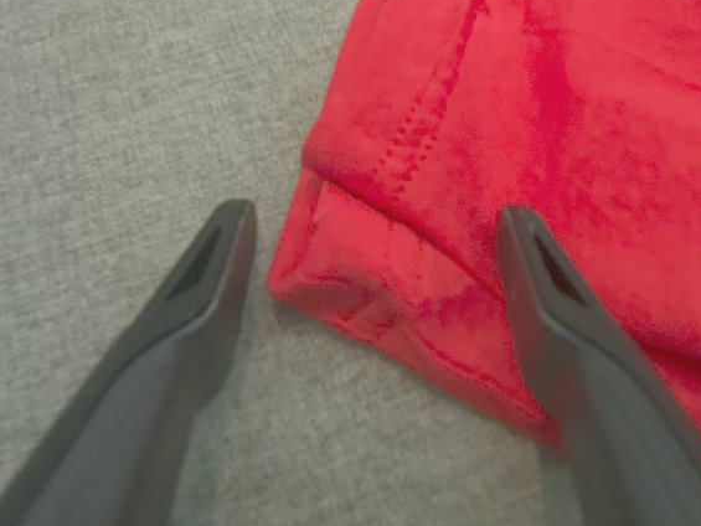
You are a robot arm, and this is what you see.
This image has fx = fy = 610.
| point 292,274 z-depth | 98 mm |
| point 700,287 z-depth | 90 mm |
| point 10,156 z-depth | 123 mm |
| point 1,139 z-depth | 125 mm |
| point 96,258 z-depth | 110 mm |
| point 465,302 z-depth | 97 mm |
